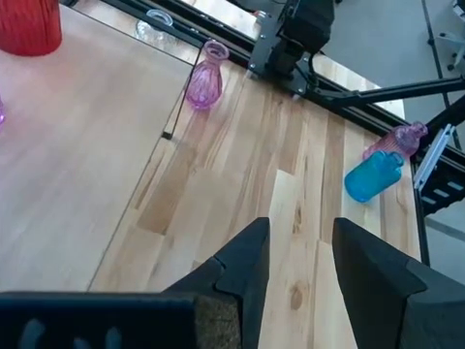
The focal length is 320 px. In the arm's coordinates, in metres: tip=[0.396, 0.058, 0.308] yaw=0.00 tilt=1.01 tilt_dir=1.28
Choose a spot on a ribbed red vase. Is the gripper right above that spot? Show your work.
Ribbed red vase: pixel (17, 22)
Going straight down, the gripper lands at: (171, 342)
Gap right in the picture ≈ -0.188 m
Gap up in the picture ≈ 0.203 m
Picture right, in the arm's axes = (cos(yaw), sin(yaw)) = (cos(0.00), sin(0.00)) = (1.000, 0.000)
Picture up, in the arm's axes = (-sin(yaw), cos(yaw)) = (0.000, 1.000)
Move = gap right × picture right + gap up × picture up = -0.188 × (1.000, 0.000) + 0.203 × (0.000, 1.000) = (-0.188, 0.203) m
New position = tip + move = (0.396, 0.058) + (-0.188, 0.203) = (0.208, 0.261) m
Length of the move = √((-0.188)² + 0.203²) = 0.277 m
Lined up (within 0.02 m)? 0.277 ≥ 0.02, so no
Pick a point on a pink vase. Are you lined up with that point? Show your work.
Pink vase: pixel (204, 82)
Going straight down, the gripper lands at: (171, 342)
Gap right in the picture ≈ -0.023 m, ignoring height (the point only appears right of the landing spot because of the viewpoint)
Gap up in the picture ≈ 0.351 m
Picture right, in the arm's axes = (cos(yaw), sin(yaw)) = (cos(0.00), sin(0.00)) = (1.000, 0.000)
Picture up, in the arm's axes = (-sin(yaw), cos(yaw)) = (0.000, 1.000)
Move = gap right × picture right + gap up × picture up = -0.023 × (1.000, 0.000) + 0.351 × (0.000, 1.000) = (-0.023, 0.351) m
New position = tip + move = (0.396, 0.058) + (-0.023, 0.351) = (0.373, 0.409) m
Length of the move = √((-0.023)² + 0.351²) = 0.352 m
Lined up (within 0.02 m)? 0.352 ≥ 0.02, so no
